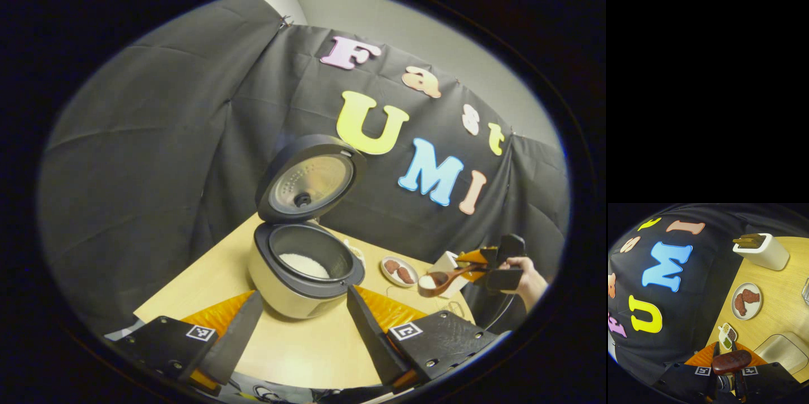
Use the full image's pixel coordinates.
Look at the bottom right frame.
Length of the straight line joining the spot at (652, 326) and the wooden spoon at (731, 362)? Reply in plain English. The direct distance between the spot at (652, 326) and the wooden spoon at (731, 362) works out to 72.1 cm.
How far into the scene is the wooden spoon at (731, 362), counting from the camera? Reply in plain English. The depth of the wooden spoon at (731, 362) is 5.9 cm.
Can you measure the spot at (663, 251) to the spot at (671, 247)? Reply in plain English. The segment joining the spot at (663, 251) and the spot at (671, 247) has a length of 6.3 cm.
how far the spot at (656, 306) from the spot at (776, 246)
Reply in plain English. The spot at (776, 246) lies at a distance from the spot at (656, 306) of about 74.6 cm.
What is the depth value of the spot at (776, 246)? Reply in plain English. Along the camera's viewing axis, the spot at (776, 246) is 16.6 cm out.
